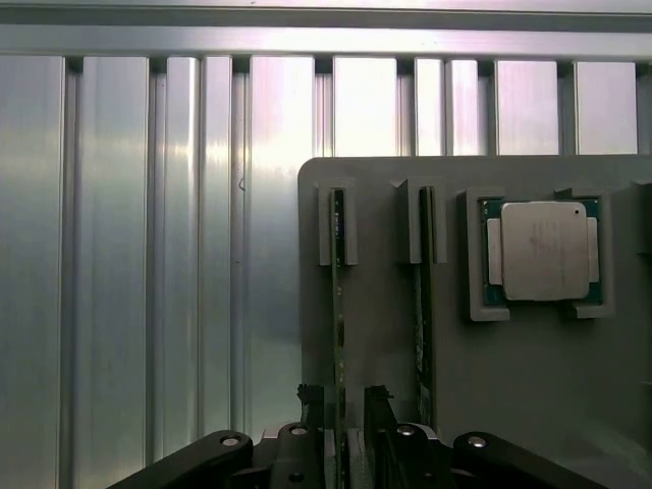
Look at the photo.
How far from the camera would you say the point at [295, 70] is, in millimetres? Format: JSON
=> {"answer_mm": 193}
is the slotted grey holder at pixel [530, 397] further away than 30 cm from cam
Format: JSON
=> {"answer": false}
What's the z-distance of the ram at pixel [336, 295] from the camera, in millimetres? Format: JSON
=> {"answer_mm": 162}
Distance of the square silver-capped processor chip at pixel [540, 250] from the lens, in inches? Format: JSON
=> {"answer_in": 6.7}
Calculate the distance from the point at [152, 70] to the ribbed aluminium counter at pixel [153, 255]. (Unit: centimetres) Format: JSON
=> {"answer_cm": 9.0}
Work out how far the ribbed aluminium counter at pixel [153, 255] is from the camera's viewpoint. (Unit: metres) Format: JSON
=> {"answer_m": 0.189}
